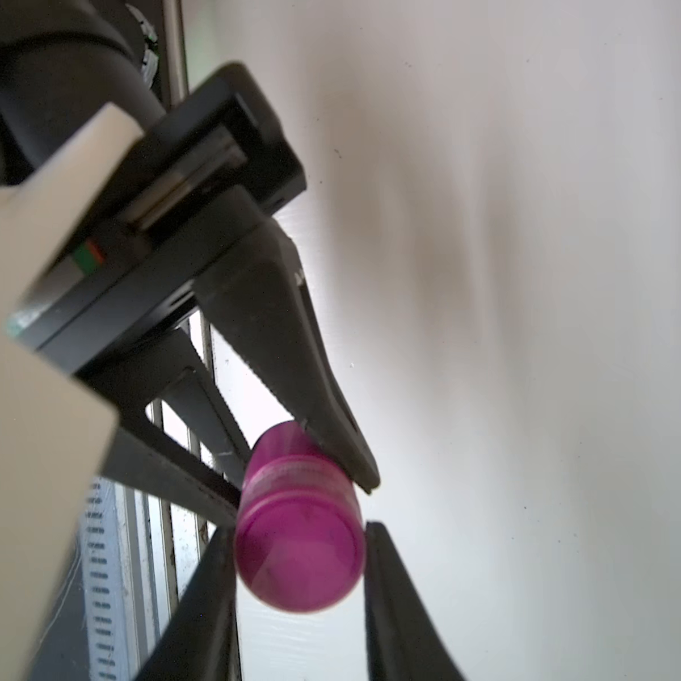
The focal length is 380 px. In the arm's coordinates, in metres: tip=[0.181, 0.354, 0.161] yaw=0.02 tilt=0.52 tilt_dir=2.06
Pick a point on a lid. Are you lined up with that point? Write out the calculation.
Lid: at (298, 558)
Going straight down, the gripper lands at: (293, 553)
Gap right in the image: about 0.002 m
Gap up in the image: about 0.000 m
Image right, in the arm's axes = (cos(yaw), sin(yaw)) = (cos(0.02), sin(0.02)) = (1.000, 0.020)
Image up, in the arm's axes = (-sin(yaw), cos(yaw)) = (-0.020, 1.000)
Move = gap right * image right + gap up * image up = 0.002 * (1.000, 0.020) + 0.000 * (-0.020, 1.000) = (0.002, 0.000) m
New position = tip + move = (0.181, 0.354) + (0.002, 0.000) = (0.183, 0.354) m
Length of the move = sqrt(0.002^2 + 0.000^2) = 0.002 m
Lined up (within 0.02 m)? 0.002 < 0.02, so yes
